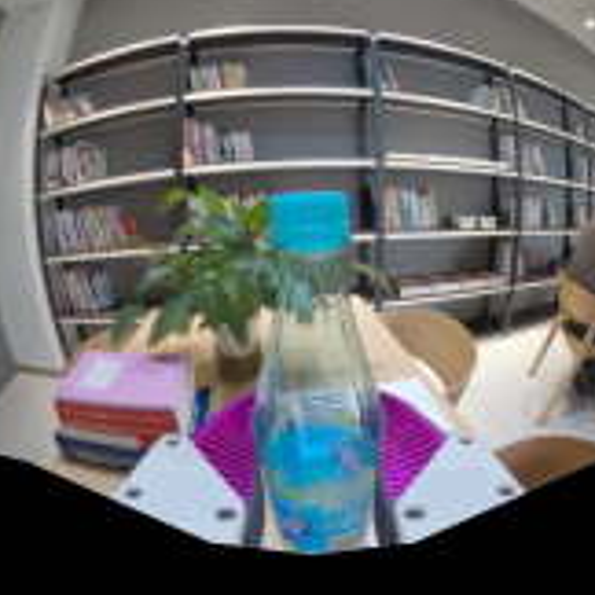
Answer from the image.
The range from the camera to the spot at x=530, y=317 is 2.18 m.
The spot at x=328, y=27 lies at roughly 1.32 m from the camera.
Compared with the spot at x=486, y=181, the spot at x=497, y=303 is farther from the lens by 0.31 m.
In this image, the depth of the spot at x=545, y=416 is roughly 1.12 m.
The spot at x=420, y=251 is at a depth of 2.10 m.
